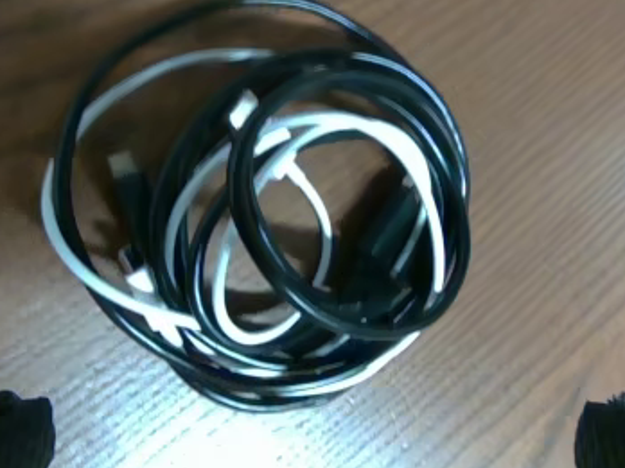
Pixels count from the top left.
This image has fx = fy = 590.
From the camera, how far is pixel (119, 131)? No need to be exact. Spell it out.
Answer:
one hundred sixty-six millimetres
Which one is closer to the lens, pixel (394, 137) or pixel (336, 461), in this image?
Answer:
pixel (394, 137)
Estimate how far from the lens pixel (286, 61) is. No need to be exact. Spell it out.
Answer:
one hundred sixty-two millimetres
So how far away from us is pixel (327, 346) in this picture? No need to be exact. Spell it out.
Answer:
one hundred seventy-seven millimetres
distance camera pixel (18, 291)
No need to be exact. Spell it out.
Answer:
one hundred fifty-six millimetres
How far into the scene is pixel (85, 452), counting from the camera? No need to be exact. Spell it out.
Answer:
one hundred sixty-four millimetres
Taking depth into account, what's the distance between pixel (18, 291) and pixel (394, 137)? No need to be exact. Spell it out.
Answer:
one hundred nine millimetres
